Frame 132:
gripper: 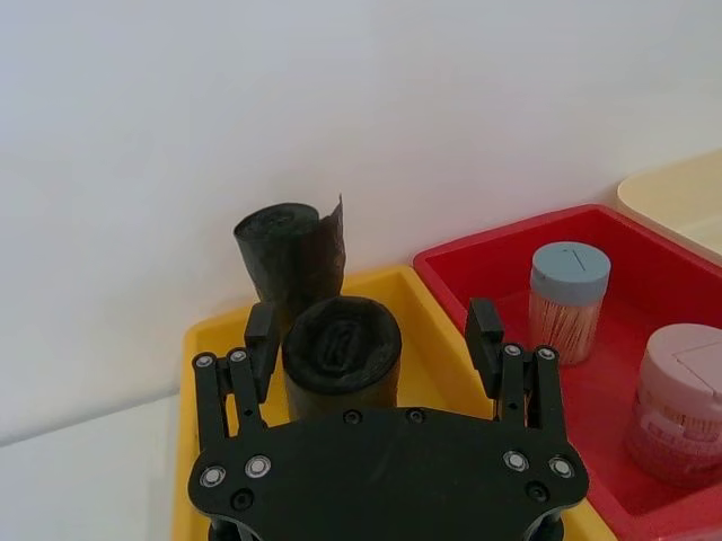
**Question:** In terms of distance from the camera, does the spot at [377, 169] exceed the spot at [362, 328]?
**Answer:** Yes.

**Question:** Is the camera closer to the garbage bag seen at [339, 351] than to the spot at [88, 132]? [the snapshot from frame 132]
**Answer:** Yes.

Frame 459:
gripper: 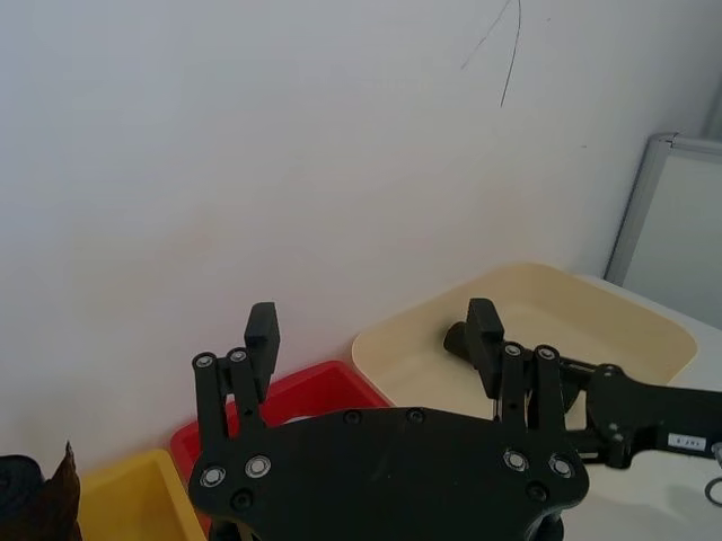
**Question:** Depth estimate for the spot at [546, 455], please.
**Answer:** 10.9 centimetres.

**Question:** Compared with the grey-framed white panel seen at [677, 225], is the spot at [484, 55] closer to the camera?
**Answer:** Yes.

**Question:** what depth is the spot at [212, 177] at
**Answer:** 33.0 centimetres.

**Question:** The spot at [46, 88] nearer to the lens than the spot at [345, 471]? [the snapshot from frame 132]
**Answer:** No.

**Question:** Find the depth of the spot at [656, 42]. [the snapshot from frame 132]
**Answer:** 37.3 centimetres.

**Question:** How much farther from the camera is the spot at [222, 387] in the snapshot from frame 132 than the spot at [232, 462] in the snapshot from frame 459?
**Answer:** 3.9 centimetres.

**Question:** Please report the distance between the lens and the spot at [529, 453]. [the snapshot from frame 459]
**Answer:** 10.9 centimetres.

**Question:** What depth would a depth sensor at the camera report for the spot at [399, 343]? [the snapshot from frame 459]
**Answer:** 56.4 centimetres.

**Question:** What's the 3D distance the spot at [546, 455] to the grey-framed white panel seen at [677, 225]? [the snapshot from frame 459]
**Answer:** 95.0 centimetres.

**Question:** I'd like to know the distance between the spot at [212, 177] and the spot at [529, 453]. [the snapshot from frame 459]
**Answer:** 29.2 centimetres.

